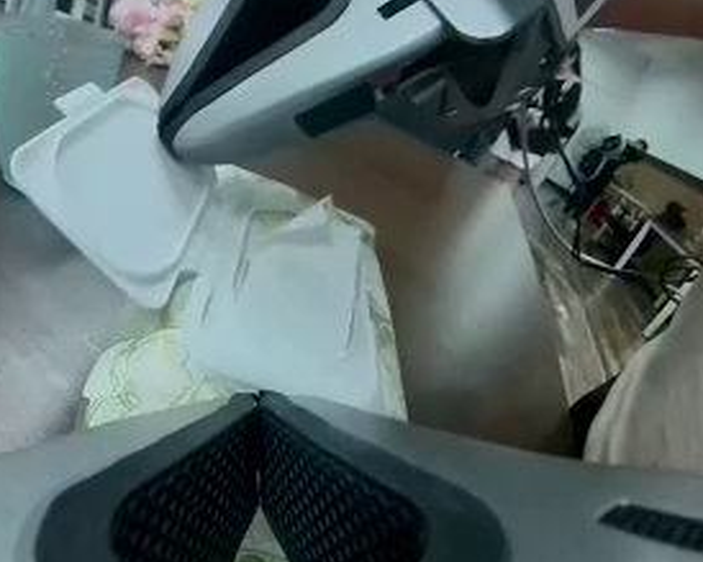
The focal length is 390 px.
What's the distance to the open lid near 103,188 from the camera position?
Answer:
9.8 cm
What's the depth of the pack near 293,309 in this frame?
Answer:
12.6 cm
What's the camera depth reading for pixel 44,106?
Answer:
14.1 cm
Camera distance of pixel 342,75?
Answer:
10.4 cm
